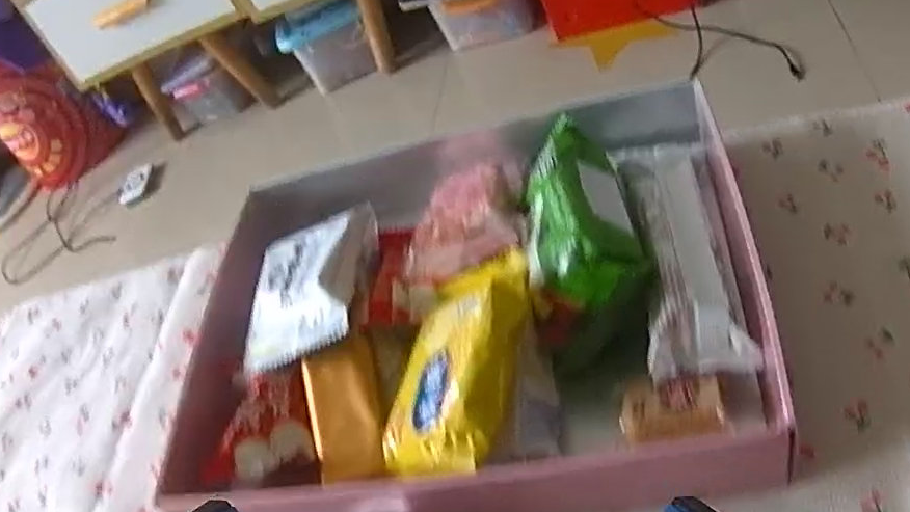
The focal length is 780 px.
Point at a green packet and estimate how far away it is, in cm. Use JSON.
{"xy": [592, 270], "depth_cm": 28.2}
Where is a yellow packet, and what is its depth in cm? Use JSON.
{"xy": [453, 397], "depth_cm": 27.2}
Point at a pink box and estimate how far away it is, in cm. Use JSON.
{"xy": [396, 181], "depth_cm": 40.1}
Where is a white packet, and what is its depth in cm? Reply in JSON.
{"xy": [309, 270], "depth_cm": 34.3}
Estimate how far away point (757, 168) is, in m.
0.354
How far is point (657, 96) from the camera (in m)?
0.351
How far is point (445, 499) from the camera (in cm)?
26.7
